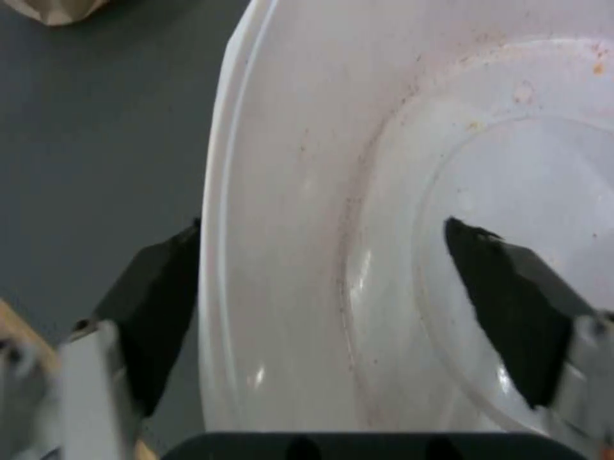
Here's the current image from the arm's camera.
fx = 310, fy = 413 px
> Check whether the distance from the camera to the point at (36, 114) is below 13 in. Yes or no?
Yes
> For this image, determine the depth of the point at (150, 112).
Roughly 22.3 cm.
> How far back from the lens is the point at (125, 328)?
Roughly 7.6 cm.
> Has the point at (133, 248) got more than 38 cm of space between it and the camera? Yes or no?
No
